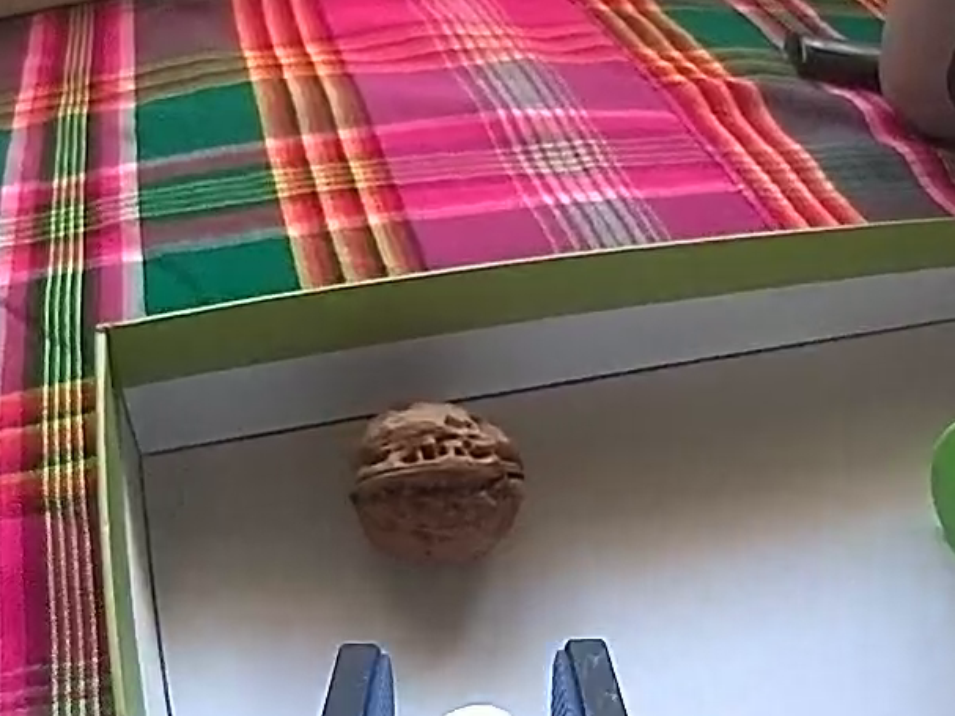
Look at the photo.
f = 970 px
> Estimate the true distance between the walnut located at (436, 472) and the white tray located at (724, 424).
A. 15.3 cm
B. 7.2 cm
B.
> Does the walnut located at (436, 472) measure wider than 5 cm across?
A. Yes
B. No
B.
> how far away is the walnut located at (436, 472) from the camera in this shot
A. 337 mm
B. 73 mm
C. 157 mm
C.
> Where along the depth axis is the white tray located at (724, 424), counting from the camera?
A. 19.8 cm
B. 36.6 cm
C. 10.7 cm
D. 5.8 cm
A.
